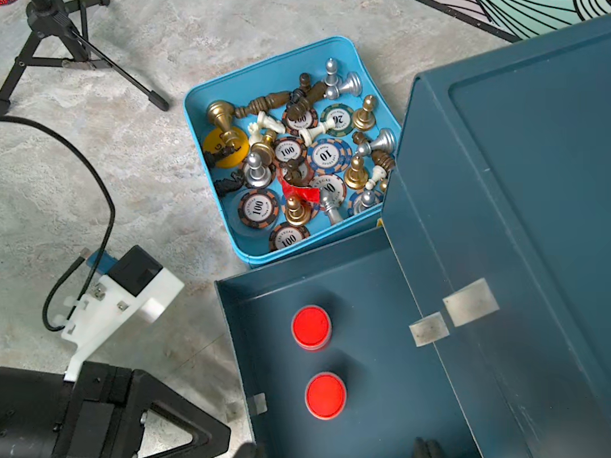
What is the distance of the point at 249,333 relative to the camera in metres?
0.35

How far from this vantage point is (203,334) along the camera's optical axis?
348mm

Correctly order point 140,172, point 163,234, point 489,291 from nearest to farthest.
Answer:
point 489,291 < point 163,234 < point 140,172

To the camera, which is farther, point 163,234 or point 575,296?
point 163,234

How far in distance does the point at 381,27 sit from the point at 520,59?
34.1 centimetres

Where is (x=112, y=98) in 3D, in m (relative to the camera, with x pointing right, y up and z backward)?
(-0.213, 0.136, -0.450)

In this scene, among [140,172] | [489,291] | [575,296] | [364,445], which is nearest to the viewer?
[575,296]

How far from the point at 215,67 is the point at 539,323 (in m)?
0.43

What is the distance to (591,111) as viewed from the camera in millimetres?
161

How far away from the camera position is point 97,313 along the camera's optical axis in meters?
0.27

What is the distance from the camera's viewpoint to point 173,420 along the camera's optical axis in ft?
0.87

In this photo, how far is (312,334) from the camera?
1.072ft

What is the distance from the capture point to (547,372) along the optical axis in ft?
0.46

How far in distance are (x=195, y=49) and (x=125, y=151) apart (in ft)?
0.47

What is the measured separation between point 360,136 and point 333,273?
13.8 centimetres

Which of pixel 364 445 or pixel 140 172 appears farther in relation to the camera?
pixel 140 172

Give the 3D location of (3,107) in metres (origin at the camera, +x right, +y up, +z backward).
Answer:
(-0.327, 0.123, -0.445)

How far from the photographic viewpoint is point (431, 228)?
201 millimetres

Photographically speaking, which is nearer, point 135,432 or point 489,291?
point 489,291

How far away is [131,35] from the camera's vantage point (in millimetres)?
483

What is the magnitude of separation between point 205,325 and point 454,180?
262 millimetres

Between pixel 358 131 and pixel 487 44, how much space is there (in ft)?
0.66

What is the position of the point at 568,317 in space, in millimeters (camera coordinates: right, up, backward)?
(92, -29, -127)
